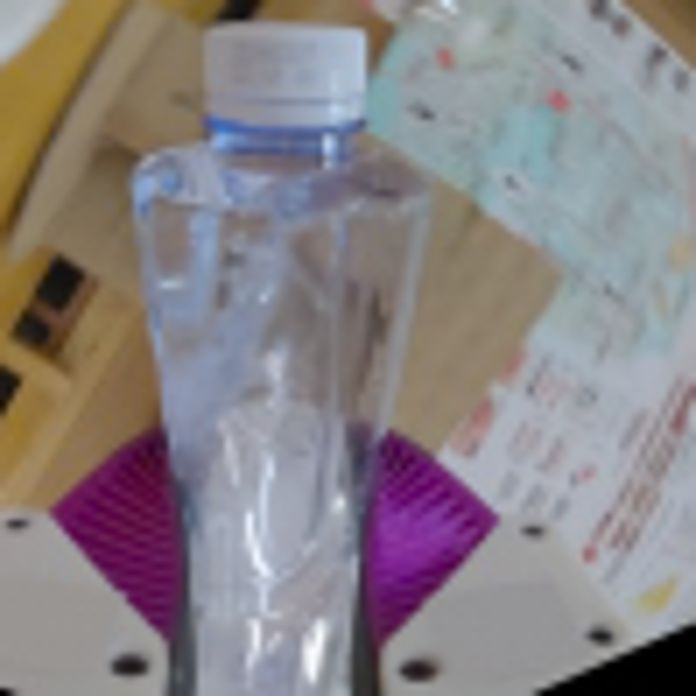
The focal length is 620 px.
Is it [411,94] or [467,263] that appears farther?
[411,94]

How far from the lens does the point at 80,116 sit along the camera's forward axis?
1.203 ft

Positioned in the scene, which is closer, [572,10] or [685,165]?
[572,10]

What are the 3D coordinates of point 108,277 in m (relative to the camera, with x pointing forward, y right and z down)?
(0.485, -0.198, -0.053)

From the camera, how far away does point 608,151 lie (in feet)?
2.515

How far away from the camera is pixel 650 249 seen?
0.807 metres

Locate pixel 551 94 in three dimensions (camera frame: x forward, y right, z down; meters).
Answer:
(0.734, 0.279, -0.317)

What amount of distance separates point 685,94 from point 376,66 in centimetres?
51.3

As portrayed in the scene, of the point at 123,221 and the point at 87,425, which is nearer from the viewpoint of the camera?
the point at 123,221

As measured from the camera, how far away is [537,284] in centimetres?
52.4

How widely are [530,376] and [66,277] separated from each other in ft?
1.906

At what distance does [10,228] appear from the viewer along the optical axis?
39.3cm

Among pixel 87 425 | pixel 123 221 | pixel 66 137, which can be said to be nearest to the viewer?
pixel 66 137

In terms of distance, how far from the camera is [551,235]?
0.761 m

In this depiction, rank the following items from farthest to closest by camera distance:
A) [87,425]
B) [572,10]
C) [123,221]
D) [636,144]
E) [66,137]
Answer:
[636,144]
[572,10]
[87,425]
[123,221]
[66,137]

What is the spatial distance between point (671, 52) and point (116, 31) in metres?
0.828

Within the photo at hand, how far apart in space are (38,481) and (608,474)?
0.763 metres

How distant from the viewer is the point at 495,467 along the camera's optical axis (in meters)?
0.788

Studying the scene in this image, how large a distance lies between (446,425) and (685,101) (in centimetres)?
64.7

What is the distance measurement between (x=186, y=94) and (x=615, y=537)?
0.868m

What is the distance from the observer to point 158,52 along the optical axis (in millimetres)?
419

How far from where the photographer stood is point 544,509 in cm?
82.2

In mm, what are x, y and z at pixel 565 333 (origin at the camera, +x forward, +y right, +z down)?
(787, 289, -6)
